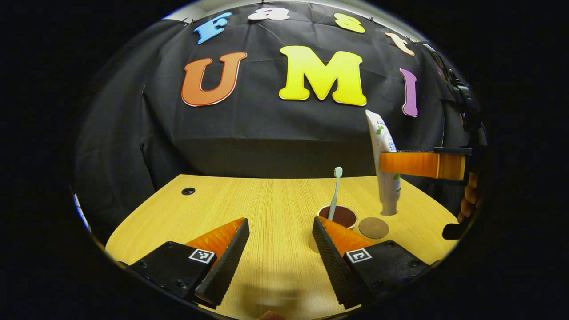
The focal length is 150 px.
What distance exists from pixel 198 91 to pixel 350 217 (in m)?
0.67

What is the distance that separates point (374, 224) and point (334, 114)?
44.9cm

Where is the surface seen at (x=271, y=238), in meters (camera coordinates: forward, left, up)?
(0.273, 0.025, -0.190)

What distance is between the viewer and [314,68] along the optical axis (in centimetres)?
42.8

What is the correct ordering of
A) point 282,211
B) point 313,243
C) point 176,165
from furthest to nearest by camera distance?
point 176,165 > point 282,211 > point 313,243

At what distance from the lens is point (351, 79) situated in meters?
0.44

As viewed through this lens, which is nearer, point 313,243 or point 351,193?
point 313,243

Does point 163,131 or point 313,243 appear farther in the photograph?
point 163,131

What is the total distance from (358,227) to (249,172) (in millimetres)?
448

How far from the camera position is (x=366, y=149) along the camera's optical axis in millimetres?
542

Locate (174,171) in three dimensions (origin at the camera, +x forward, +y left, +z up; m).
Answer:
(0.519, 0.503, -0.046)

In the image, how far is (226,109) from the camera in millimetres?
465

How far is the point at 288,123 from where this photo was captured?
494 millimetres

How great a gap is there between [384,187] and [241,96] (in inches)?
20.85

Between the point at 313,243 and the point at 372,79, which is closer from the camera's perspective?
the point at 313,243

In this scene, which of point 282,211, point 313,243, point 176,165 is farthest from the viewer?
point 176,165

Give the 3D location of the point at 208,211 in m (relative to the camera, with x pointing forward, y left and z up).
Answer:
(0.338, 0.207, -0.155)

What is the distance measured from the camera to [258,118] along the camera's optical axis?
0.48 metres

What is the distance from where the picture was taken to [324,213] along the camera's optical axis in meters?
0.24

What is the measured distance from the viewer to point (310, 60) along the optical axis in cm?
41.5

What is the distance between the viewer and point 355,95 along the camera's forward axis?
1.519 ft

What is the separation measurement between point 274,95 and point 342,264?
53.9 cm

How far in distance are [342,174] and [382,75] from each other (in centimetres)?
59.3
